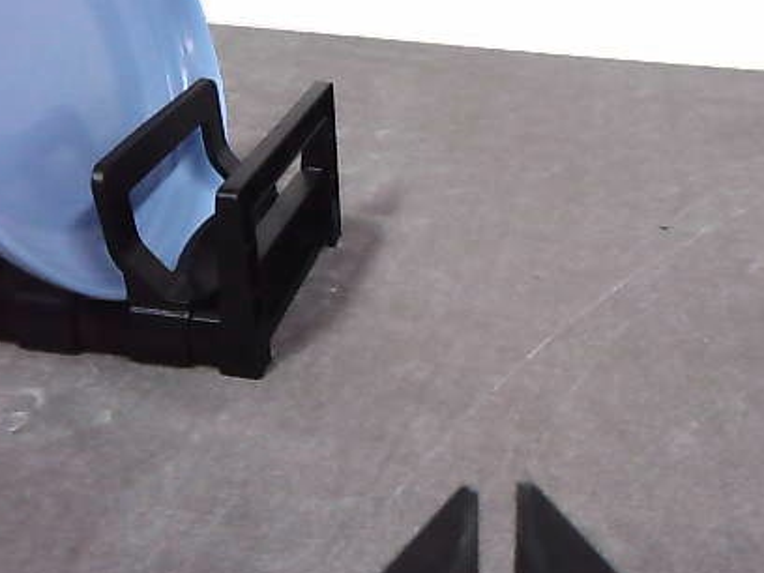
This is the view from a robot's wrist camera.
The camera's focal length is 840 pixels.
How far is the blue plate seen at (x=29, y=73) from the tool's pointing line, up or down, in the wrist camera image?
up by 4.0 centimetres
How far is the blue plate seen at (x=29, y=73) from where the picture was taken?
~32.5 centimetres
Which direction, left or right, aligns the end effector with the blue plate seen at (x=29, y=73)?
left
